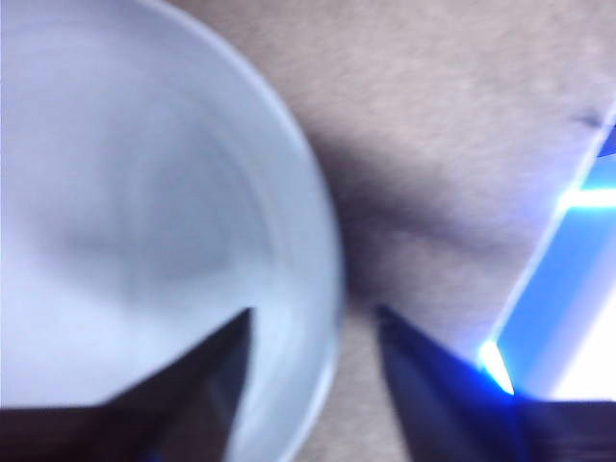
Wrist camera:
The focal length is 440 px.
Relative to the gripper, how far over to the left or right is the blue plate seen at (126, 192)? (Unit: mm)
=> Best guess: 72 mm left.
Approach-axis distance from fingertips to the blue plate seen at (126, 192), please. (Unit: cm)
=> Something like 5.5 cm.
